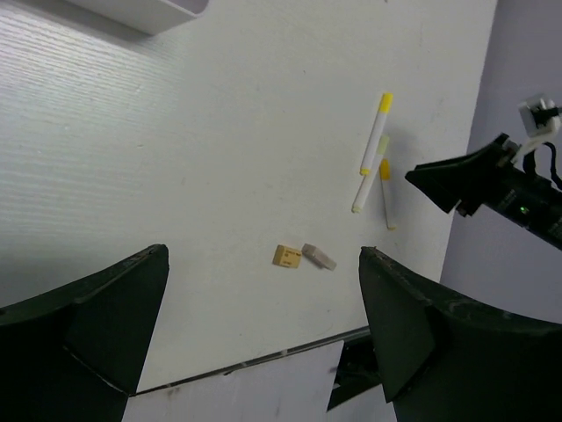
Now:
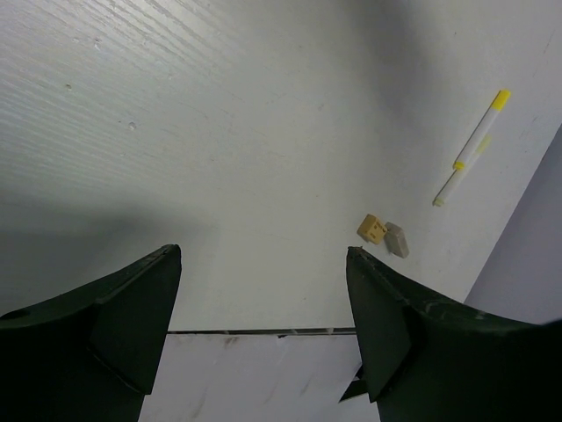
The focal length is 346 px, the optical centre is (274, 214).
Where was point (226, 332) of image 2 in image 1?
[168, 385]
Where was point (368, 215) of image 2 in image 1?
[278, 246]
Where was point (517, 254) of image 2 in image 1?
[476, 223]
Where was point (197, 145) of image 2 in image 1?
[70, 252]
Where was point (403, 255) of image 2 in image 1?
[330, 268]
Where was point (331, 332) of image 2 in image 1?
[285, 354]
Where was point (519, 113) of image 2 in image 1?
[418, 103]
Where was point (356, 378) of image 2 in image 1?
[336, 385]
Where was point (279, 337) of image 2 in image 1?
[225, 374]
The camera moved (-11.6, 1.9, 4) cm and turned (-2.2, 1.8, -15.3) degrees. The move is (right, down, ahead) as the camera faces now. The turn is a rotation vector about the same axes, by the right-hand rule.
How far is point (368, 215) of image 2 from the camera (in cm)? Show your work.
In image 1: (278, 246)
Lens distortion: small
With the camera's turn undone = (278, 246) rotated by (2.2, -1.8, 15.3) degrees = (260, 231)
Shift in x = 260 - 368 = -108 px
Pixels from centre = 260 - 274 = -14 px
Depth = (focal length * move right - pixels from centre * move ahead) / shift = (346 * (-11.6) - (-14) * 4) / (-108) = (-4013.6 - (-56)) / (-108) = -3957.6 / (-108) = 36.6 cm
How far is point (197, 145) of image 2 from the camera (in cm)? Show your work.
In image 1: (70, 252)
Lens distortion: small
With the camera's turn undone = (70, 252) rotated by (2.2, -1.8, 15.3) degrees = (54, 182)
Shift in x = 54 - 197 = -143 px
Pixels from centre = 54 - 274 = -220 px
Depth = (focal length * move right - pixels from centre * move ahead) / shift = (346 * (-11.6) - (-220) * 4) / (-143) = (-4013.6 - (-880)) / (-143) = -3133.6 / (-143) = 21.9 cm
